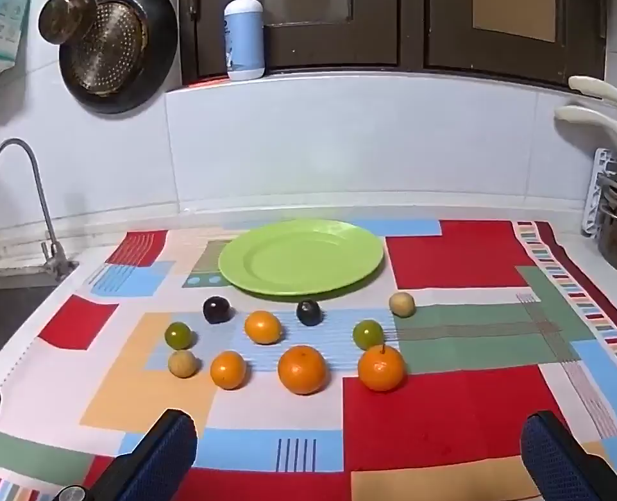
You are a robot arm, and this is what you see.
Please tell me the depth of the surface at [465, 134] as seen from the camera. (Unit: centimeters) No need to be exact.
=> 56 centimeters
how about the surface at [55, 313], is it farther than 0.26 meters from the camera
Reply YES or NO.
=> YES
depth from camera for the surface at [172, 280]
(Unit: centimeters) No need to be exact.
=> 51 centimeters
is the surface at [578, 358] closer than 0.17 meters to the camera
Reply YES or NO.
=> NO
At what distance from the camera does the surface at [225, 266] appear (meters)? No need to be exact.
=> 0.50 meters
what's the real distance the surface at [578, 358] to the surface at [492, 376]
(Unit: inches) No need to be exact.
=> 4 inches
